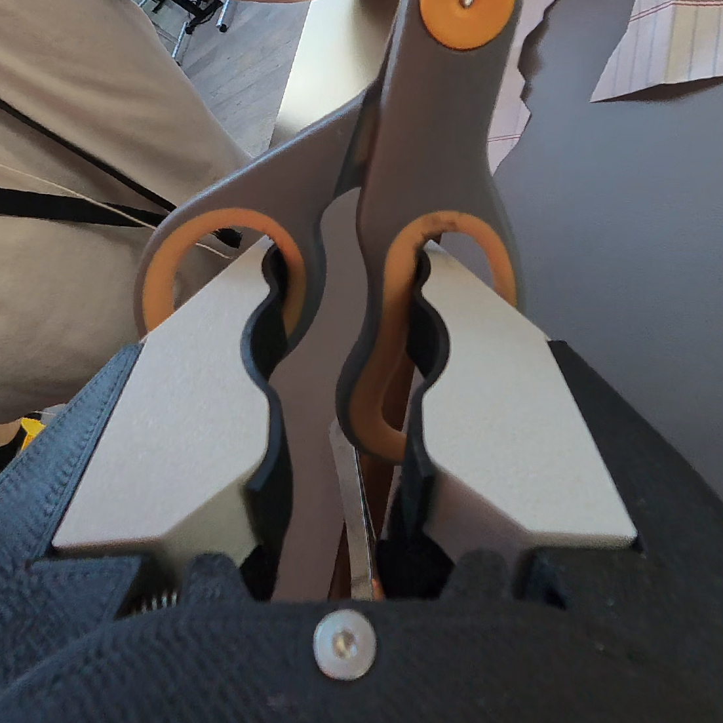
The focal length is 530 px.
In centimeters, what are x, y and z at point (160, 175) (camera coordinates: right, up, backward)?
(-14.7, 13.8, -36.6)

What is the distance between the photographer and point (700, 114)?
0.498 feet

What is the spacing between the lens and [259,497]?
74 mm

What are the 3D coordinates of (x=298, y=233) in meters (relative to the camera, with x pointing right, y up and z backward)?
(-0.014, 0.029, -0.113)

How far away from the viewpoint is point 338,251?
0.879 ft

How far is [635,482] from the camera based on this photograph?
7.3 cm

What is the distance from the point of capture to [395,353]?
0.411ft

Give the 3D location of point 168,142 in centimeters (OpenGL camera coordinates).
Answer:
(-14.1, 16.2, -36.2)

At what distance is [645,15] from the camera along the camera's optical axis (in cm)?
16.0

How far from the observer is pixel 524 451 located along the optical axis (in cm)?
7.7

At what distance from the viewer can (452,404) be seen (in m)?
0.083

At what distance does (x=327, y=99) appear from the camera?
31.2 centimetres
